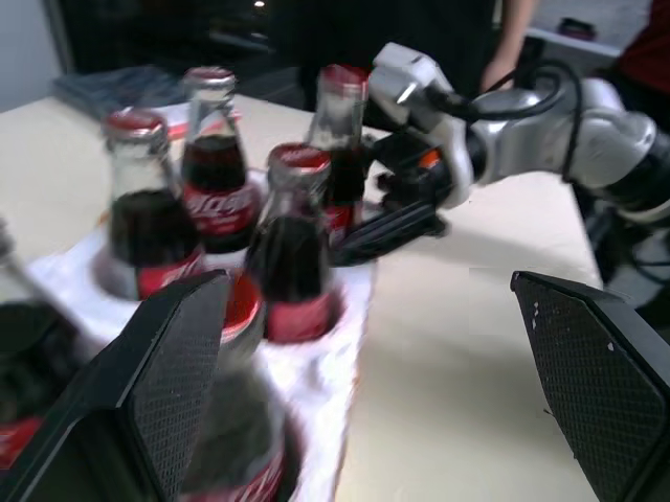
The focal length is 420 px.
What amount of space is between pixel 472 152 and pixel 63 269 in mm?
283

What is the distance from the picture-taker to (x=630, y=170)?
0.29 meters

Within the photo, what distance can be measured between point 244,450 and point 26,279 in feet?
0.34

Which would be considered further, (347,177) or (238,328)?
(347,177)

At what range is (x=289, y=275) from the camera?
0.703 feet

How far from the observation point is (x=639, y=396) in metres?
0.06

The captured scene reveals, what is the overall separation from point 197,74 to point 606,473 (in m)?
0.28

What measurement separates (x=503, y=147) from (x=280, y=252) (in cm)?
20.5

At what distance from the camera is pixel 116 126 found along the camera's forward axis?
18.9cm

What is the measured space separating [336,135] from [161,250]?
4.84 inches

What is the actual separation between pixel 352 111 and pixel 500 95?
13.5 cm

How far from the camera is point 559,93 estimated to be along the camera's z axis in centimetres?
29.4

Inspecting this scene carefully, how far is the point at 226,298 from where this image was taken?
0.10 m

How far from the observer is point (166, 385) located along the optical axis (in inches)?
2.63

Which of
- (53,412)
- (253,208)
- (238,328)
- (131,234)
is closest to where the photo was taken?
(53,412)

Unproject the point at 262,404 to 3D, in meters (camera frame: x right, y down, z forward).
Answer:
(-0.027, 0.057, 0.154)

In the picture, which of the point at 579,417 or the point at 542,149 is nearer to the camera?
the point at 579,417

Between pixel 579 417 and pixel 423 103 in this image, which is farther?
pixel 423 103

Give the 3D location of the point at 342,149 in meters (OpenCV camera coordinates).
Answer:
(0.005, -0.065, 0.258)

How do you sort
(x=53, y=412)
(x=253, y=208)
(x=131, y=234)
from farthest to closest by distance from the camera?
1. (x=253, y=208)
2. (x=131, y=234)
3. (x=53, y=412)

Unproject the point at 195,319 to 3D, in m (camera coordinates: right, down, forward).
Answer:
(-0.027, 0.013, 0.080)

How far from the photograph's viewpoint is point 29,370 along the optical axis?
14.4cm

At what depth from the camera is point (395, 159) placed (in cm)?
29.6
